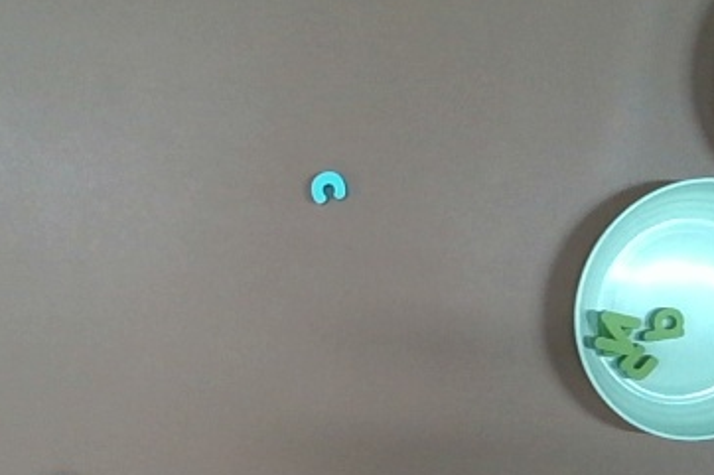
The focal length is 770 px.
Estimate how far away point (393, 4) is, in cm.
55.5
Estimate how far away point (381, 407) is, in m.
0.590
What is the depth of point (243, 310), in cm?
57.5
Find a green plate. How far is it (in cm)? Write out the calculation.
Location: (701, 298)
Edge pixels: (700, 180), (700, 438)
Apparent size = 438 - 180 = 258 px
True size ≈ 19.6 cm
Depth = focal length * true size / apparent size = 770 * 19.6 / 258 = 58.5 cm
